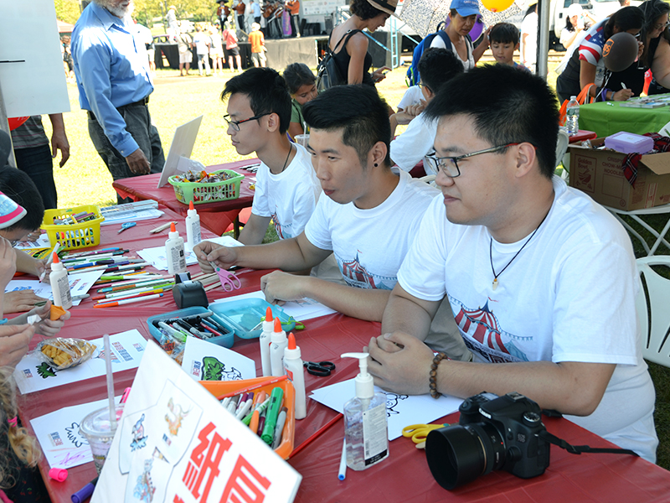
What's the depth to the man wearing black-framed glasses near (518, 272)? The camera is 61.6 inches from the man wearing black-framed glasses near (518, 272).
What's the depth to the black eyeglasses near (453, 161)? The camera is 60.8 inches from the black eyeglasses near (453, 161).
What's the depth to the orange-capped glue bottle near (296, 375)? The camera is 54.4 inches from the orange-capped glue bottle near (296, 375).
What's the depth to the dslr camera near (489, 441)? The camera is 48.4 inches from the dslr camera near (489, 441).
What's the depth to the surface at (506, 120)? The camera is 59.2 inches from the surface at (506, 120).
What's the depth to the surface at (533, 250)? The camera is 60.8 inches from the surface at (533, 250).
